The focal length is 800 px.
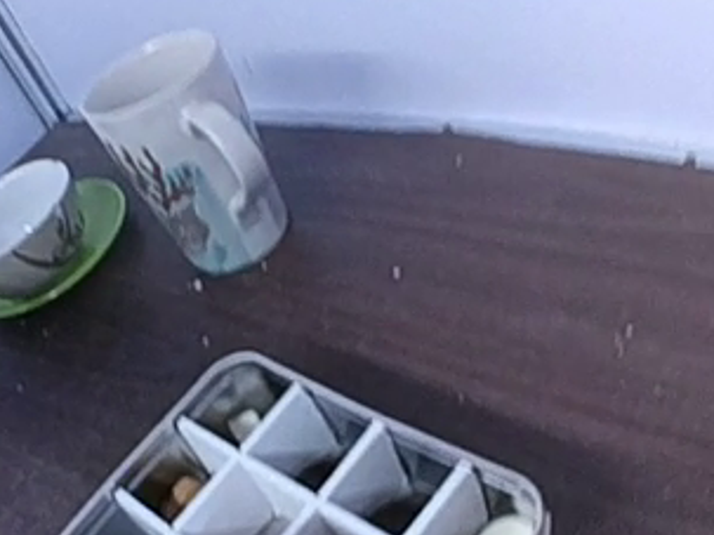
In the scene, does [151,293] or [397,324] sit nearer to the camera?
[397,324]

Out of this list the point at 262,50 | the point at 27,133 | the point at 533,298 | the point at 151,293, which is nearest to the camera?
the point at 533,298

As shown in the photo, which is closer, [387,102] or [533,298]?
[533,298]

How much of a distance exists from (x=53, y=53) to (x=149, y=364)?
0.473 meters

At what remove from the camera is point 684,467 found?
325mm

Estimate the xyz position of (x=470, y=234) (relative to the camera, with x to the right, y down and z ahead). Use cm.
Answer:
(6.7, -2.0, 47.6)

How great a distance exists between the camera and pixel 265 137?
632 millimetres

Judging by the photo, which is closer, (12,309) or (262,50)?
(12,309)

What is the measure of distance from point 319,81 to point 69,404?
321mm

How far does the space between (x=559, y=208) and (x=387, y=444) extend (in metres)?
0.209

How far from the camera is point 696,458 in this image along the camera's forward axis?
32.6 cm

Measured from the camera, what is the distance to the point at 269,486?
1.092 ft

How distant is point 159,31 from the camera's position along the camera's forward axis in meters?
0.690

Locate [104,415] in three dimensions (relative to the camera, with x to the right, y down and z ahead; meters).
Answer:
(-0.152, 0.088, 0.461)

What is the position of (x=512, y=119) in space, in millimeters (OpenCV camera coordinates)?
(111, -107, 561)

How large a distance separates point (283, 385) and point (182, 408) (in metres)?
0.049

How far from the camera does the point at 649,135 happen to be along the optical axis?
0.506 m

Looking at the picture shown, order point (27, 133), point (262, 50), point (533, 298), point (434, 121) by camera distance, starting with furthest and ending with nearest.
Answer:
1. point (27, 133)
2. point (262, 50)
3. point (434, 121)
4. point (533, 298)

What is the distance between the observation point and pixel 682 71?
45.9 cm

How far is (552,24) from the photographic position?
1.601 ft

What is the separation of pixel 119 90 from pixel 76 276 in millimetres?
143

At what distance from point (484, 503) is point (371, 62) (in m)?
0.380

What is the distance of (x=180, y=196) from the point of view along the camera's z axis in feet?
1.549
